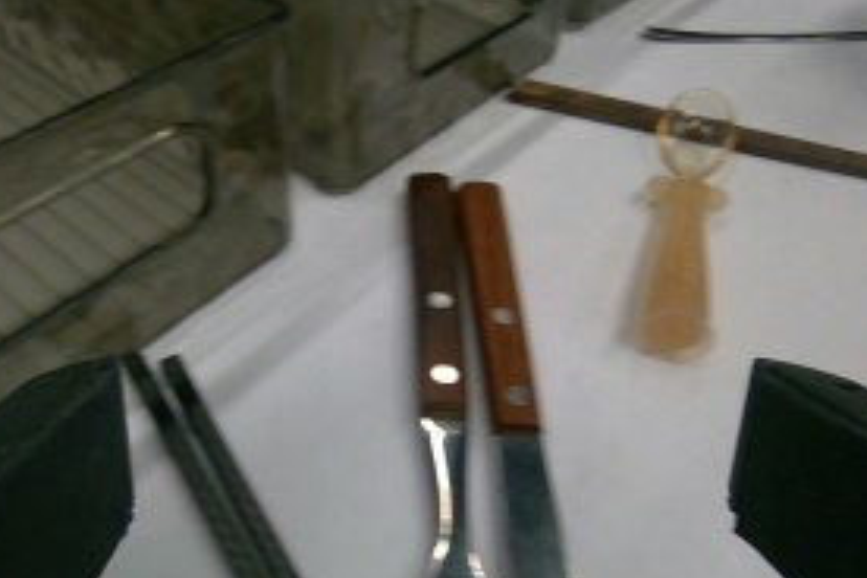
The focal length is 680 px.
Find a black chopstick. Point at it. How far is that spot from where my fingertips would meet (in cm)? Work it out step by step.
Where the fingertips would meet: at (429, 387), depth ≈ 11.4 cm
Black chopstick: at (186, 435), depth ≈ 17.8 cm
Ahead = object depth - fingertip depth = 17.8 - 11.4 = 6.4 cm
Right of the fingertips ≈ -5.8 cm
Down from the fingertips ≈ 1.7 cm
Distance = √(ahead² + right² + down²) = √(6.4² + (-5.8)² + 1.7²) = 8.8 cm
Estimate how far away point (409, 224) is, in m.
0.223
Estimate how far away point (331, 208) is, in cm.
23.8
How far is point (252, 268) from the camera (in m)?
0.216
